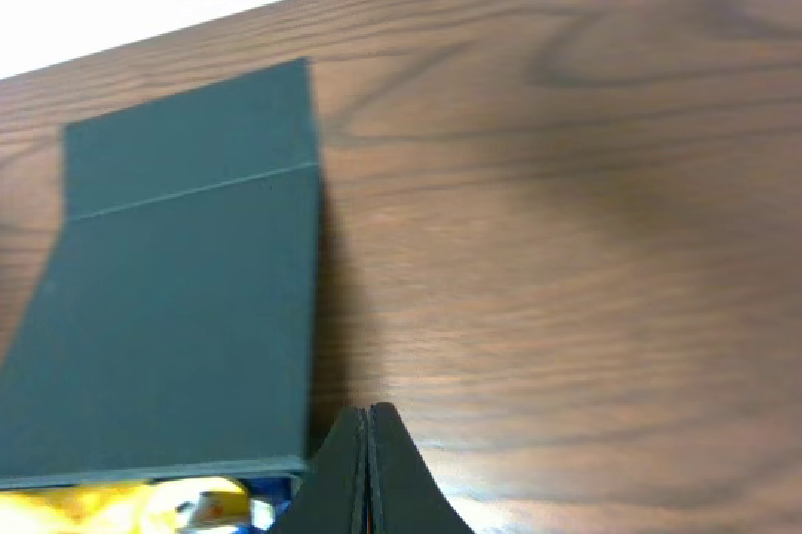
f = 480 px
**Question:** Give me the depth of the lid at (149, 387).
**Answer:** 24.6 cm from the camera.

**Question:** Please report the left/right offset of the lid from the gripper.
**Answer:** For the lid: 10.9 cm left.

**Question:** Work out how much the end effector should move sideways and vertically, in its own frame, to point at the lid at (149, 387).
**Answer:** Go 10.9 cm left and 8.8 cm down.

